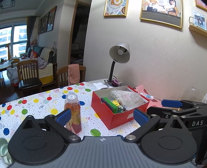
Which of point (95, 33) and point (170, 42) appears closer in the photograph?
point (170, 42)

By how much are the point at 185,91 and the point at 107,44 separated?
0.924m

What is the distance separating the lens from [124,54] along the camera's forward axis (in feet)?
2.027

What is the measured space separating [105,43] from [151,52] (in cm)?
52.2

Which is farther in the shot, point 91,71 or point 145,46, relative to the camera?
point 91,71

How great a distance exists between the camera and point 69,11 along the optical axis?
162.2 cm

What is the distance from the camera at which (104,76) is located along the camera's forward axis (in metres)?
1.161

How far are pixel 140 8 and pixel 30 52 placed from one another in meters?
4.085

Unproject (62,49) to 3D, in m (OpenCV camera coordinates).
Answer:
(-0.919, -0.837, 2.001)

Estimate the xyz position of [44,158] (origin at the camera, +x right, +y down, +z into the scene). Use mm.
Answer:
(-32, 40, 35)

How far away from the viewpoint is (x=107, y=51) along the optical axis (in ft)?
3.403

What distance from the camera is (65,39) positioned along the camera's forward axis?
6.314 ft

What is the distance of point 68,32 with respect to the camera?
6.200ft

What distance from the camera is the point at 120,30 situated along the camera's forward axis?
2.816 feet

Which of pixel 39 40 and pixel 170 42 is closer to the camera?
pixel 170 42

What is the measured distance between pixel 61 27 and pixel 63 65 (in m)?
0.902

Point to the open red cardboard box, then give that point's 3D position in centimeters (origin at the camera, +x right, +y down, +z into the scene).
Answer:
(110,115), at (3.3, 13.0, 41.6)

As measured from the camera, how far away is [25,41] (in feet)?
10.078
